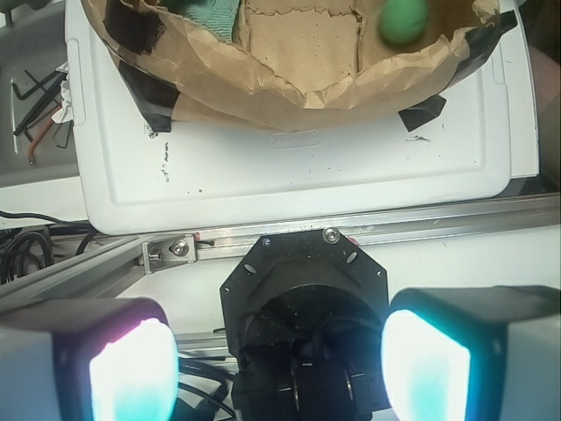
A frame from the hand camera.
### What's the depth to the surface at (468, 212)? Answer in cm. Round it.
It's 26 cm away.

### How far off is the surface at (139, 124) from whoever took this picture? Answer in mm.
Around 267 mm.

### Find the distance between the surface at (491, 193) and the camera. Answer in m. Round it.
Around 0.26 m.

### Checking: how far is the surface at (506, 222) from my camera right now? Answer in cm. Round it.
25 cm from the camera.

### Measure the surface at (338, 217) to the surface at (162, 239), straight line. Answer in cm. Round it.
Roughly 16 cm.

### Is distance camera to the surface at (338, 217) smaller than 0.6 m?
Yep.

